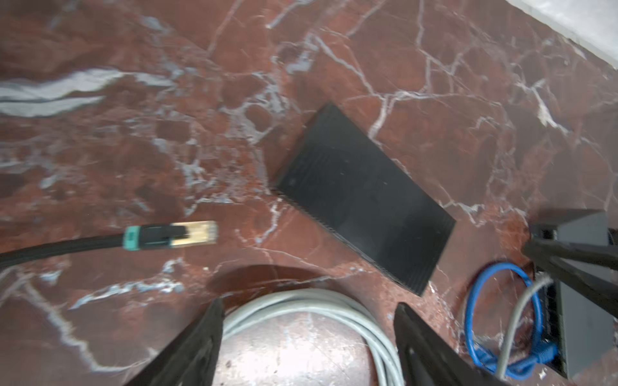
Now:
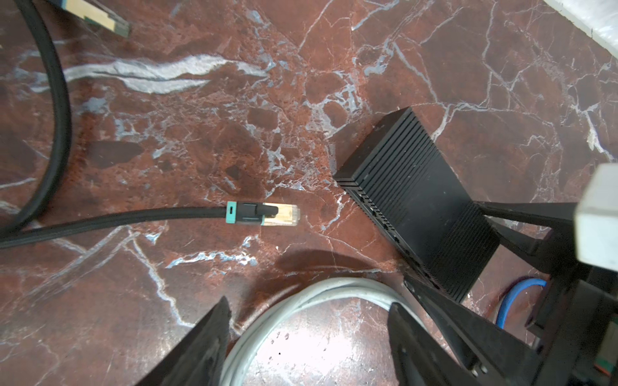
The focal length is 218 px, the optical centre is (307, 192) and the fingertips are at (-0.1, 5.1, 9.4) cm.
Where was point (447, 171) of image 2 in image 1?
[387, 163]
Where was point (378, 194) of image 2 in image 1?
[309, 197]
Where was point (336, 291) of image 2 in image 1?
[277, 307]
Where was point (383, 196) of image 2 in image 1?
[316, 198]
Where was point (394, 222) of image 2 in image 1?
[333, 224]
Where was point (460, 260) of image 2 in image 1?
[414, 252]
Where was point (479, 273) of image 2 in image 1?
[436, 263]
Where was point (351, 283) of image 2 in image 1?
[294, 296]
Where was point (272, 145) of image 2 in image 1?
[188, 158]
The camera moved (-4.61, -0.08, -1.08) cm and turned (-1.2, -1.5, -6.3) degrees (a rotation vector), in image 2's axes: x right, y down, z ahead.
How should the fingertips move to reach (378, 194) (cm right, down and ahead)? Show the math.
Same point in image 1: (309, 197)
Lens distortion: small
With the camera's turn undone = (309, 197) rotated by (1.2, 1.5, 6.3) degrees = (314, 193)
Disparity in x = 314 - 378 = -64 px
Pixels from centre = 314 - 307 = 7 px
Depth = (focal length * move right - pixels from centre * move ahead) / disparity = (218 * (-4.61) - 7 * (-1.08)) / (-64) = (-1004.98 - (-7.56)) / (-64) = -997.42 / (-64) = 15.6 cm
Right of the camera = (x - centre x) * depth / focal length = (378 - 307) * 15.6 / 218 = 5.1 cm
Down from the camera = (y - centre y) * depth / focal length = (194 - 192) * 15.6 / 218 = 0.1 cm
From the fingertips = (right, down, depth) - fingertips = (5.1, 0.1, 15.6) - (-0.1, 5.1, 9.4) = (5.2, -5.0, 6.2) cm
Between the fingers? no
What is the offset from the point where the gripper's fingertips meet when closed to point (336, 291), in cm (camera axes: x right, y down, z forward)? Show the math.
Same point in image 1: (277, 307)
Lens distortion: small
With the camera's turn undone = (277, 307) rotated by (1.2, 1.5, 6.3) degrees = (271, 297)
Disparity in x = 271 - 336 = -65 px
Pixels from centre = 271 - 307 = -36 px
Depth = (focal length * move right - pixels from centre * move ahead) / disparity = (218 * (-4.61) - (-36) * (-1.08)) / (-65) = (-1004.98 - 38.88) / (-65) = -1043.86 / (-65) = 16.1 cm
Right of the camera: about 2.1 cm
Down from the camera: about 6.8 cm
From the fingertips = (right, down, depth) - fingertips = (2.1, 6.8, 16.1) - (-0.1, 5.1, 9.4) = (2.2, 1.7, 6.7) cm
Between the fingers? no
